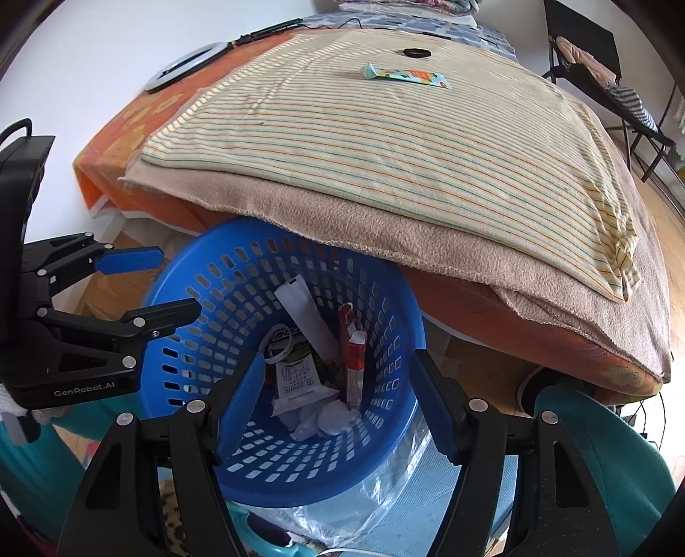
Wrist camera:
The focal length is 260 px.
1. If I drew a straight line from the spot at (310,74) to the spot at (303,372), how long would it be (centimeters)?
39.5 centimetres.
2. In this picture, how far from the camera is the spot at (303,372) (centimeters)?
35.3 centimetres.
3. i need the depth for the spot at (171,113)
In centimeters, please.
28.7 centimetres.
